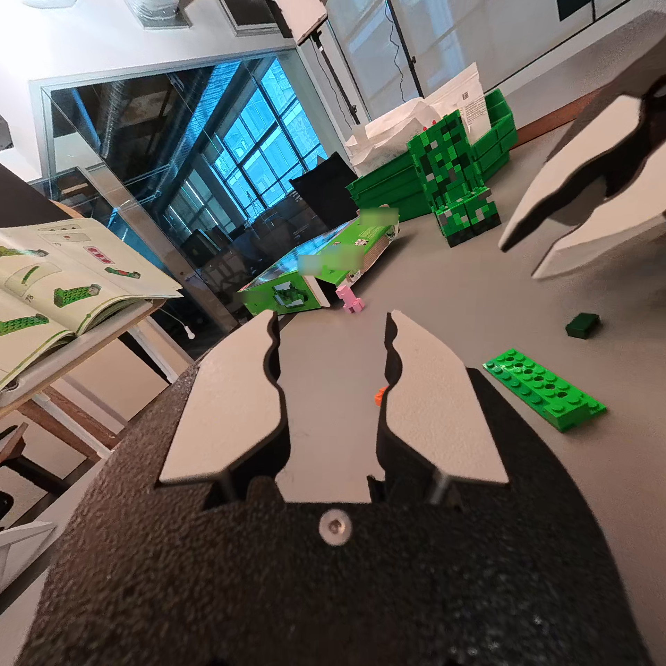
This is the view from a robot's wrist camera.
is the surface at (x=174, y=228) closer than 2 meters to the camera
a. No b. Yes
=> a
what's the gap in depth from the surface at (x=91, y=527) to the surface at (x=55, y=195)
a. 2.95 meters b. 2.01 meters c. 4.35 meters
=> a
how far away is the surface at (x=265, y=90) from the camera in this shot
a. 4.08 meters b. 15.41 meters c. 7.93 meters d. 29.94 meters
=> a
Is the camera more than 1 meter away from the surface at (x=486, y=152)?
a. Yes b. No
=> b
Checking: how far is the surface at (x=180, y=308) from my camera right now?
a. 1.14 meters b. 2.04 meters c. 3.66 meters
=> c
What's the camera's distance to the surface at (x=314, y=437)?
a. 0.42 meters b. 0.24 meters
=> b
What's the as-the-crow-flies distance from the surface at (x=180, y=308) to the surface at (x=314, y=437)?
a. 3.97 meters b. 1.87 meters c. 0.42 meters d. 0.88 meters
=> a
